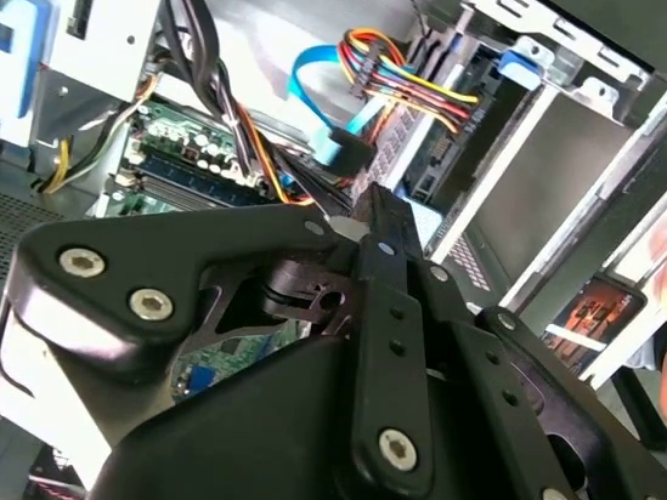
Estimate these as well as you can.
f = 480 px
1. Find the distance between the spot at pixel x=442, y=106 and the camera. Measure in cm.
19.7 centimeters
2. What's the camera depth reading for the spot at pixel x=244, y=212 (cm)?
10.6 centimeters
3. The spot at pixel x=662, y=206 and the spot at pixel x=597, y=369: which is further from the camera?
The spot at pixel x=597, y=369
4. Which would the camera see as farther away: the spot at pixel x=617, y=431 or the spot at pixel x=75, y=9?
The spot at pixel x=75, y=9
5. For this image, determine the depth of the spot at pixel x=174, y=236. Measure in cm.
8.8 centimeters
